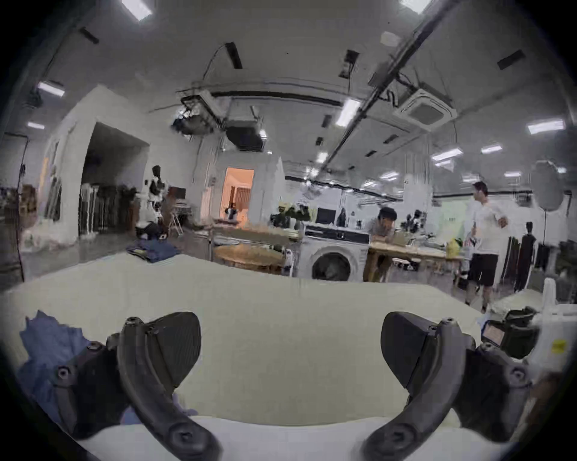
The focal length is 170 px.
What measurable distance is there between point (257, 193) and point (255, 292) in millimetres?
5841

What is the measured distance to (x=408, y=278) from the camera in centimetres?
295.7

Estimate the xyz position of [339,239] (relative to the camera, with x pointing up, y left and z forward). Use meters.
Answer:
(-0.073, -0.410, 1.353)

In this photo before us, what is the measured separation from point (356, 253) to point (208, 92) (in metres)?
4.305

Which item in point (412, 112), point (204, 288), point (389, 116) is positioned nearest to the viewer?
point (204, 288)

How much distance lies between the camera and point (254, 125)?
449.4 cm

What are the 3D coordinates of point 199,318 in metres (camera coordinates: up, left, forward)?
(-0.251, 0.253, 0.406)

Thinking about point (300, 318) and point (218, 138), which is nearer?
point (300, 318)

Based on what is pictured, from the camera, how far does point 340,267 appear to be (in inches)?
56.75

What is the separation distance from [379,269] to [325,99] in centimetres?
371.6

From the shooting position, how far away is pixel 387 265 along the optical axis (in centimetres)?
198.1

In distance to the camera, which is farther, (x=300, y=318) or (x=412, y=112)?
(x=412, y=112)

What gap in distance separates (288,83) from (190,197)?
4.718 m

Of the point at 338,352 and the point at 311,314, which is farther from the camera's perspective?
the point at 311,314

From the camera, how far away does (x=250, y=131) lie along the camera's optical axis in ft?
15.176

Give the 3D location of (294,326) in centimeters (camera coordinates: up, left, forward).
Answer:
(-28.9, -1.8, 46.7)

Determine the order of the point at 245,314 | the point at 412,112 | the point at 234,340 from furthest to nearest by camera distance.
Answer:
the point at 412,112, the point at 245,314, the point at 234,340

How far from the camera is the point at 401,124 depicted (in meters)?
4.876

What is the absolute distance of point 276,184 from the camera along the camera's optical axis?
6561mm

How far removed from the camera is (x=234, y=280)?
736mm

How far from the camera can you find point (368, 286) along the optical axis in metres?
0.885

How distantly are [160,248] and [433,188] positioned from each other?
8172 mm

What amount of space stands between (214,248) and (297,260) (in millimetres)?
899
